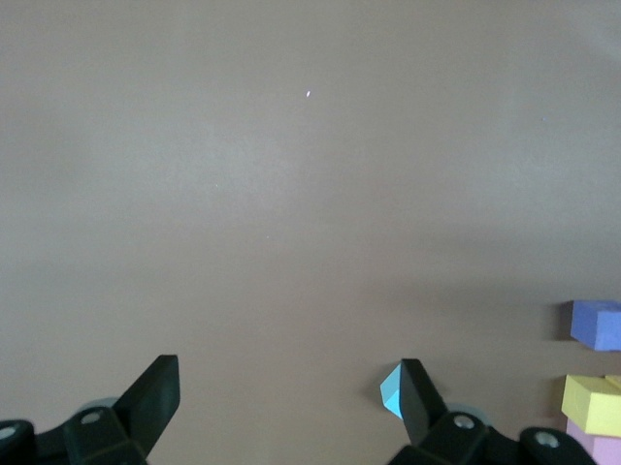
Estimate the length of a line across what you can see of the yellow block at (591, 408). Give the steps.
True size ≈ 8.5 cm
Endpoints: (591, 434), (592, 377)
Apparent size = sqrt((592 - 591)^2 + (434 - 377)^2) = 57 px
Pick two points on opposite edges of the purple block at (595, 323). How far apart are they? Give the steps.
True size ≈ 7.5 cm
Endpoints: (595, 300), (595, 350)
Apparent size = 350 - 300 = 50 px
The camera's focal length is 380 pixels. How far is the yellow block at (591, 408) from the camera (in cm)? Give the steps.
Depth = focal length * true size / apparent size = 380 * 8.5 / 57 = 56.7 cm
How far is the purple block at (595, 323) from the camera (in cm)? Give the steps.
Depth = focal length * true size / apparent size = 380 * 7.5 / 50 = 57.0 cm
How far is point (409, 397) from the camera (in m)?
0.137
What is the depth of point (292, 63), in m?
0.586
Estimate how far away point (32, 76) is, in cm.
62.2
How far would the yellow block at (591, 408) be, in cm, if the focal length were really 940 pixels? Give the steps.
Depth = focal length * true size / apparent size = 940 * 8.5 / 57 = 140.2 cm
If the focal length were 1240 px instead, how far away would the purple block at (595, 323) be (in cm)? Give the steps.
Depth = focal length * true size / apparent size = 1240 * 7.5 / 50 = 186.0 cm
